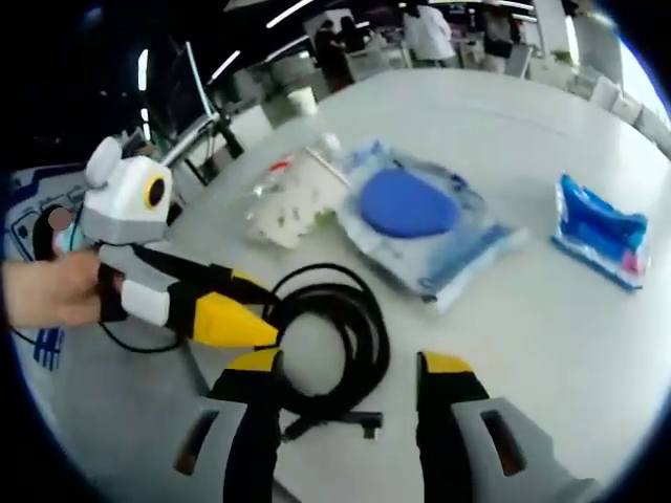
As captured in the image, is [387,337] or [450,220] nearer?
[387,337]

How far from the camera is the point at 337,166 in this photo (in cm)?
26.4

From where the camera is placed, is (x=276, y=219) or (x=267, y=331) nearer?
(x=267, y=331)

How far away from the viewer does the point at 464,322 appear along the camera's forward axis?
0.422 ft

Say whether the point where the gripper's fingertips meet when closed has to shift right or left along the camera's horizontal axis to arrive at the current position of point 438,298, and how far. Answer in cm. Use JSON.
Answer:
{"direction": "right", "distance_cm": 4.1}

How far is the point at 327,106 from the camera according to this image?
57.4 centimetres

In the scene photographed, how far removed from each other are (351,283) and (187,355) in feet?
0.676

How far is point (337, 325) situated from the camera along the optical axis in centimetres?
15.8

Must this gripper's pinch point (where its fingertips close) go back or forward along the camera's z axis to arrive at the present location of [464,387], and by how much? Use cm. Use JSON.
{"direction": "back", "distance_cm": 6.7}

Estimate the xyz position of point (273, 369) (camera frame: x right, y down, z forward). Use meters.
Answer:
(-0.032, 0.051, 0.086)

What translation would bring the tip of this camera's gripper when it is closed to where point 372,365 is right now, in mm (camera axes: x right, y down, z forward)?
(6, 15, 2)

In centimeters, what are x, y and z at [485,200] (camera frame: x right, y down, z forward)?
(13.6, -5.3, 18.0)

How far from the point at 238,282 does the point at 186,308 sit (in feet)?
0.284

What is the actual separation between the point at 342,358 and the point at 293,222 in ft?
0.385

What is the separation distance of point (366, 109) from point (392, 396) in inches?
21.17

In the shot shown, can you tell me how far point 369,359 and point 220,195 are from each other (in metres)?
0.435

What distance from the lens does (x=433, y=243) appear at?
0.165m

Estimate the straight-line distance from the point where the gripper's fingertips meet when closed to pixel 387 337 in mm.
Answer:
18

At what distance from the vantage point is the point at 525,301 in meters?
0.117

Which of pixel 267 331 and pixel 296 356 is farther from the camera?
pixel 296 356

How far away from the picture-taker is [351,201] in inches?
8.87

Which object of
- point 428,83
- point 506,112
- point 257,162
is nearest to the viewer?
point 506,112

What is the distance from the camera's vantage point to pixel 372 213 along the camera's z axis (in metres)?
0.200

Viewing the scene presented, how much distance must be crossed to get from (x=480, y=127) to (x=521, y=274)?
0.270 meters

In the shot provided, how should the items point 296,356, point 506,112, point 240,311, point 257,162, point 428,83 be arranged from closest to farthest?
point 240,311 → point 296,356 → point 506,112 → point 257,162 → point 428,83

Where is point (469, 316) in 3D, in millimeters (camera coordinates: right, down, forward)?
(83, 42, 129)

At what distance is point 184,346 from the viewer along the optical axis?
0.194m
